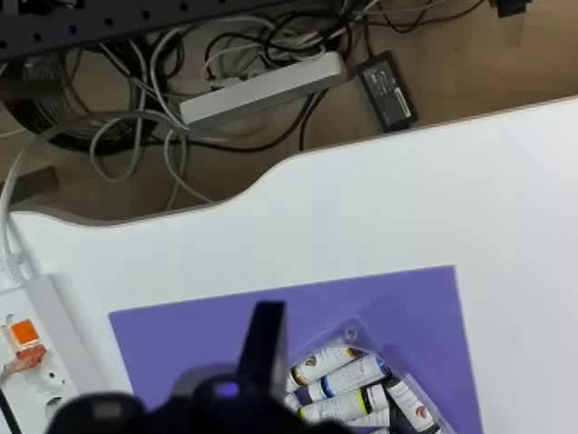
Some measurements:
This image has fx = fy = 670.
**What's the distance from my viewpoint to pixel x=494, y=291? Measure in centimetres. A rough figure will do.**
It's about 56 centimetres away.

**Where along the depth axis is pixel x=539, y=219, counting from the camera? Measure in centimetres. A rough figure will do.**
Roughly 53 centimetres.

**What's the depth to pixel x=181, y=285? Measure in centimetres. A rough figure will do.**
Approximately 62 centimetres.

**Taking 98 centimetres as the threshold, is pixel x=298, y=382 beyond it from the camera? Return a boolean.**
False

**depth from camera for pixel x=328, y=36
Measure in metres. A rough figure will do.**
It's 1.23 metres away.

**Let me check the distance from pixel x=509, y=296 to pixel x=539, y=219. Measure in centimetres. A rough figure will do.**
It comes to 7 centimetres.

